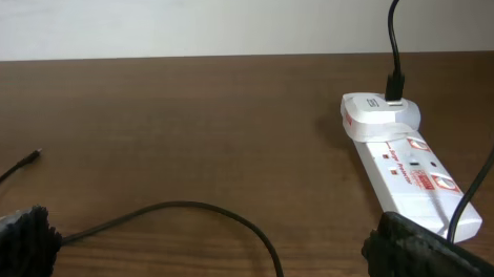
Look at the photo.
(1) How far is the white adapter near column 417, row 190 in front of your fingers, counting only the gripper's forward direction? I need it in cm. Return JSON.
Solution: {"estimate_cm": 16.0}
(2) gripper to the white adapter: go left or go right? Return JSON.
Solution: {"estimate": "right"}
